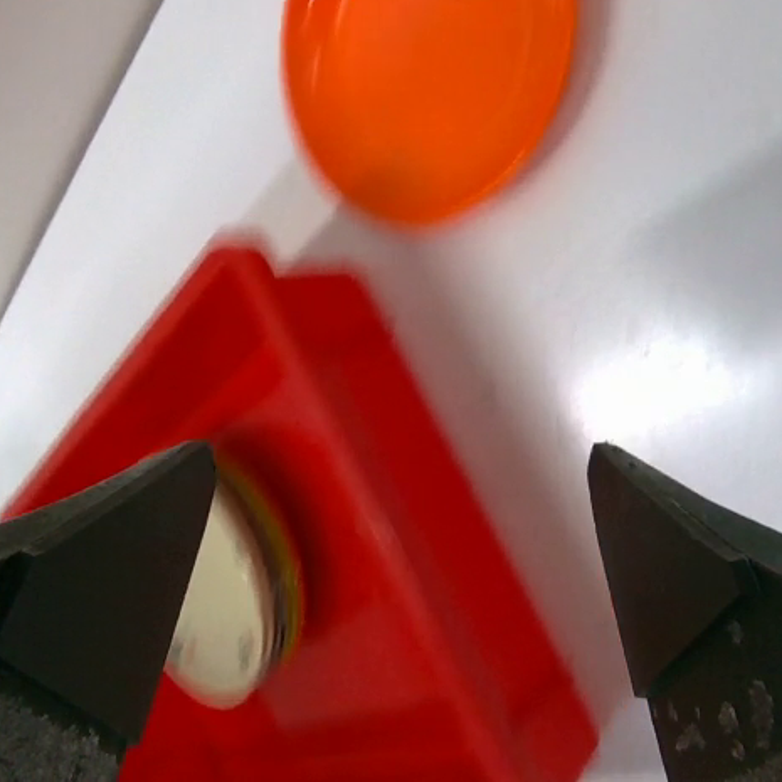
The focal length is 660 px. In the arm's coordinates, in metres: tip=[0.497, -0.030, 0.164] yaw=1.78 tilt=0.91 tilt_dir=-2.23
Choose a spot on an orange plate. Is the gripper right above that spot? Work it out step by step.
Orange plate: at (434, 76)
Where the gripper would land: (645, 361)
Offset right in the image ~ -0.098 m
Offset up in the image ~ 0.114 m
Image right, in the arm's axes = (cos(yaw), sin(yaw)) = (cos(1.78), sin(1.78)) = (-0.208, 0.978)
Image up, in the arm's axes = (-sin(yaw), cos(yaw)) = (-0.978, -0.208)
Move = offset right * image right + offset up * image up = -0.098 * (-0.208, 0.978) + 0.114 * (-0.978, -0.208) = (-0.091, -0.120) m
New position = tip + move = (0.497, -0.030) + (-0.091, -0.120) = (0.406, -0.150) m
Length of the move = sqrt((-0.091)**2 + (-0.120)**2) = 0.151 m
Lined up (within 0.02 m)? 0.151 >= 0.02, so no
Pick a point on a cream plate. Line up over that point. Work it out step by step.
Cream plate: at (232, 599)
Where the gripper would land: (645, 361)
Offset right in the image ~ -0.207 m
Offset up in the image ~ -0.158 m
Image right, in the arm's axes = (cos(yaw), sin(yaw)) = (cos(1.78), sin(1.78)) = (-0.208, 0.978)
Image up, in the arm's axes = (-sin(yaw), cos(yaw)) = (-0.978, -0.208)
Move = offset right * image right + offset up * image up = -0.207 * (-0.208, 0.978) + (-0.158) * (-0.978, -0.208) = (0.198, -0.170) m
New position = tip + move = (0.497, -0.030) + (0.198, -0.170) = (0.695, -0.200) m
Length of the move = sqrt(0.198**2 + (-0.170)**2) = 0.261 m
Lined up already (within 0.02 m)? 0.261 >= 0.02, so no
